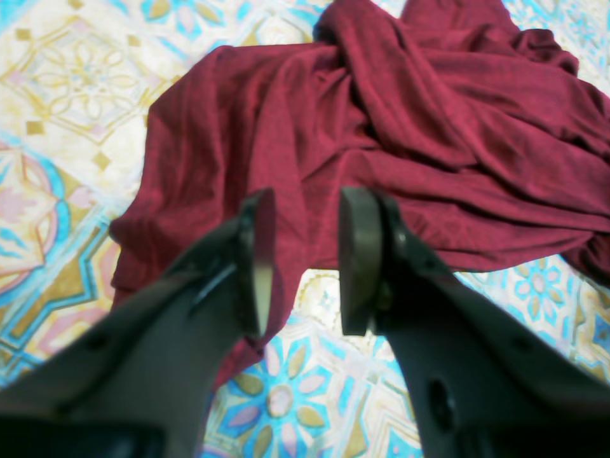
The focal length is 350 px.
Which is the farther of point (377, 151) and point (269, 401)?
point (377, 151)

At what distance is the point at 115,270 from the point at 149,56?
128mm

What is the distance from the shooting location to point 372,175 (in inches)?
9.36

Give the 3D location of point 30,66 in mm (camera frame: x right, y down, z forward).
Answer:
(-146, -86, 188)

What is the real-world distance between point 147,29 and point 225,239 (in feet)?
0.62

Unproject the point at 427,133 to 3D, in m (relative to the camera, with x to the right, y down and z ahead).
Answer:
(0.091, -0.070, 0.251)

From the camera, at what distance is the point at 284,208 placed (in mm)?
199

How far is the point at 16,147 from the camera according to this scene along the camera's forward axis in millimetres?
177

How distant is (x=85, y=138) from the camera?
0.19 m

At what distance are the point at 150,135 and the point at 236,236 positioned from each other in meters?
0.14

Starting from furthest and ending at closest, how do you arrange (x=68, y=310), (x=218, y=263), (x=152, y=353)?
(x=68, y=310) → (x=218, y=263) → (x=152, y=353)

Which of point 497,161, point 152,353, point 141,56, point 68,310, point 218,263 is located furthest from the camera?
point 497,161

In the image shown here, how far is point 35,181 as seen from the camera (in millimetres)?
177

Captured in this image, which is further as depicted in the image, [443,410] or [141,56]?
[141,56]

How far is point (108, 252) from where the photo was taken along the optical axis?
0.18m

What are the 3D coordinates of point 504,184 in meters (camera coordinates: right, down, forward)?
(0.160, -0.036, 0.269)

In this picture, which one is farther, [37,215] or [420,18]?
[420,18]

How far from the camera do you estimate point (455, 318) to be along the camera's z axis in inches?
2.63

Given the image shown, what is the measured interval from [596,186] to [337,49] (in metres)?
0.26

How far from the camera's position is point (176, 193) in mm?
196

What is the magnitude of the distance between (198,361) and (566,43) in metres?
0.51

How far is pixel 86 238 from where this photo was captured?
0.586 feet

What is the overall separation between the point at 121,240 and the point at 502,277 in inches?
10.64
